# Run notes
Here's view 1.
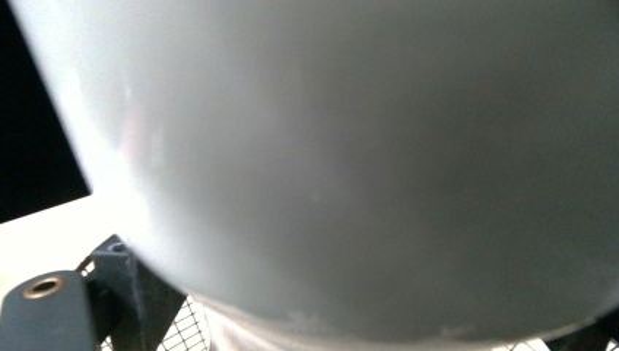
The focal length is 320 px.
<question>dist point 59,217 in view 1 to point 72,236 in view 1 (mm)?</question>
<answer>46 mm</answer>
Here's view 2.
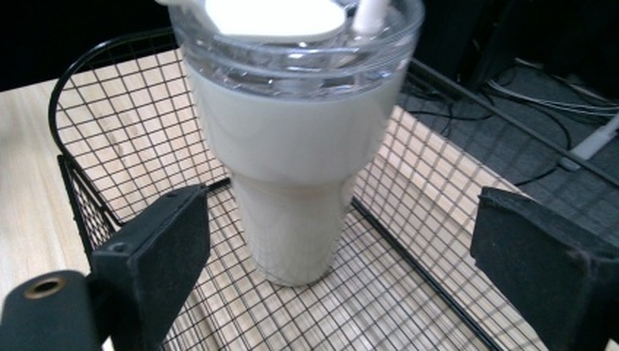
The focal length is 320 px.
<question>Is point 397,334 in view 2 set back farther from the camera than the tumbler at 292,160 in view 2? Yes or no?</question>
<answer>yes</answer>
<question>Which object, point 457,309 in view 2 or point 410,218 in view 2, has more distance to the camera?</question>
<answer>point 410,218 in view 2</answer>
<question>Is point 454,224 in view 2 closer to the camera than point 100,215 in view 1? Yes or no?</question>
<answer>yes</answer>
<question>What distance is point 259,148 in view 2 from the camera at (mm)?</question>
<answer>129 mm</answer>
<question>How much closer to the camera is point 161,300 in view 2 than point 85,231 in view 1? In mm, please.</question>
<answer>314 mm</answer>
